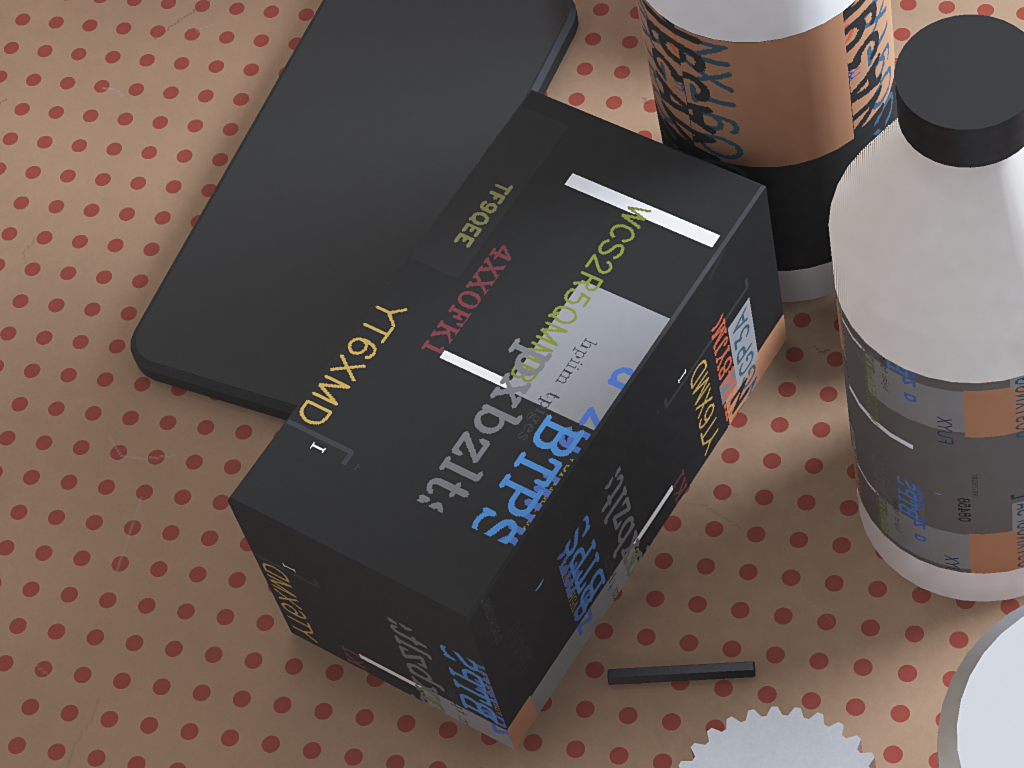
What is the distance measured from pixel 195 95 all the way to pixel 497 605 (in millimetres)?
242

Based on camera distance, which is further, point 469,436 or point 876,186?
point 469,436

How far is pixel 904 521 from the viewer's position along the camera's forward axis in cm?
68.8

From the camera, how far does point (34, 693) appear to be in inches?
29.00

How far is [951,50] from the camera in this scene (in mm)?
583

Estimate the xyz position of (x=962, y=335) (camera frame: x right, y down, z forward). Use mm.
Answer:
(97, -10, 607)

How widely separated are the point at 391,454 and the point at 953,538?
0.137 meters

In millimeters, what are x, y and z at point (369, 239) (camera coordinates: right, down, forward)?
(-40, -40, 788)

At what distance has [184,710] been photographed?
0.727 m

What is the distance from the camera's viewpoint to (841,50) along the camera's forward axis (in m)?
0.683

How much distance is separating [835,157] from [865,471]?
8.3 centimetres

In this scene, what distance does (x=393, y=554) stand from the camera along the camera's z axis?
0.659 meters

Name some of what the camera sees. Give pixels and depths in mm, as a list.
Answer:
- box (518, 414): 674 mm

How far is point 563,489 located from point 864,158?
10.9cm

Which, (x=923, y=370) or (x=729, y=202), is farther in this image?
(x=729, y=202)

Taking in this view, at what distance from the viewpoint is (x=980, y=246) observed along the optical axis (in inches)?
23.46

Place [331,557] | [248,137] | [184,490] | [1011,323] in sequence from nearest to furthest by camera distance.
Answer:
[1011,323]
[331,557]
[184,490]
[248,137]

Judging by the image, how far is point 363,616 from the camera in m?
0.688
